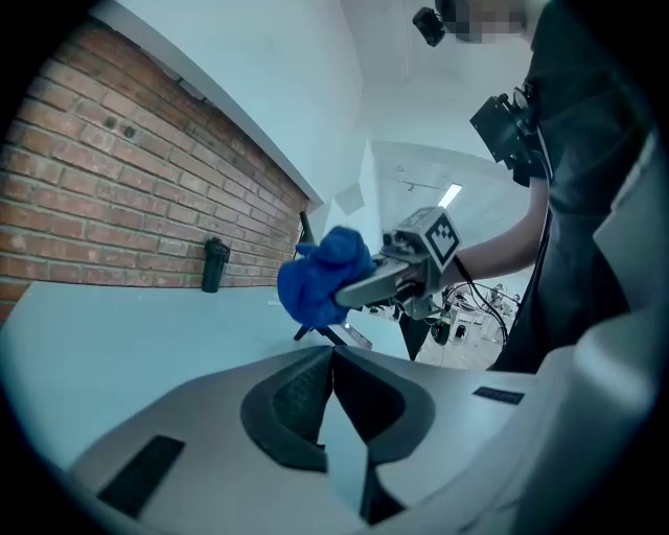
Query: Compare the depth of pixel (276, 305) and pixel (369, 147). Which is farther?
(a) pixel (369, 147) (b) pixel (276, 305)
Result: (a)
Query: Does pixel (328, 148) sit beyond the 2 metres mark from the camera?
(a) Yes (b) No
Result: (b)
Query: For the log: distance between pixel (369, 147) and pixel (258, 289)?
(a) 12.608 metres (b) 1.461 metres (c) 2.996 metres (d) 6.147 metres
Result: (b)
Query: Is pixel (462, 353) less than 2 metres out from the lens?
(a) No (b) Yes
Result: (a)
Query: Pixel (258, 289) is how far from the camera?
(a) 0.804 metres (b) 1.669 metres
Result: (a)
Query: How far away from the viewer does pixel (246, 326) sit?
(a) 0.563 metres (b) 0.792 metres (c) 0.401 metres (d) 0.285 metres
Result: (c)
